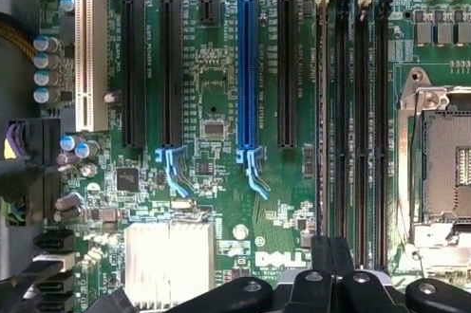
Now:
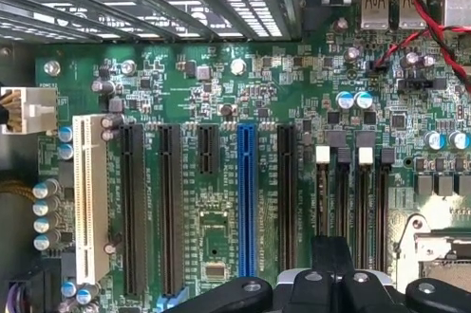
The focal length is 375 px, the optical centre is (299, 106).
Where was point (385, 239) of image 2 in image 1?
[385, 89]
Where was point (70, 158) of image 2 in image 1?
[72, 10]
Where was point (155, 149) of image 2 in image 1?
[156, 5]
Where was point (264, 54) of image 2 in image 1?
out of view
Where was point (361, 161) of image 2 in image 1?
[360, 1]
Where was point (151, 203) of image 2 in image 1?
[151, 60]
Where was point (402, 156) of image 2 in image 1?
[401, 9]
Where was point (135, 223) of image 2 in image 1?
[134, 76]
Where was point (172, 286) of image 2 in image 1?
[171, 139]
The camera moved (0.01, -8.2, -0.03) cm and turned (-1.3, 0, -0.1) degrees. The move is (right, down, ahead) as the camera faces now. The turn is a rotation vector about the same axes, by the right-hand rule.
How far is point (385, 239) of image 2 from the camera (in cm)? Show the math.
In image 1: (385, 89)
Lens distortion: small
Without the rotation = (385, 89) rotated by (1.3, 0, 0.1) degrees = (385, 81)
Parallax in y = 81 - 239 = -158 px
Pixels from centre = 81 - 106 = -25 px
Depth = (focal length * move down - pixels from centre * move ahead) / parallax = (375 * (-8.2) - (-25) * (-0.03)) / (-158) = (-3075 - 0.75) / (-158) = -3075.75 / (-158) = 19.5 cm
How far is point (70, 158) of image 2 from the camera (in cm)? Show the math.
In image 1: (72, 10)
Lens distortion: small
Without the rotation = (72, 10) rotated by (1.3, 0, 0.1) degrees = (71, 0)
Parallax in y = 0 - 158 = -158 px
Pixels from centre = 0 - 106 = -106 px
Depth = (focal length * move down - pixels from centre * move ahead) / parallax = (375 * (-8.2) - (-106) * (-0.03)) / (-158) = (-3075 - 3.18) / (-158) = -3078.18 / (-158) = 19.5 cm
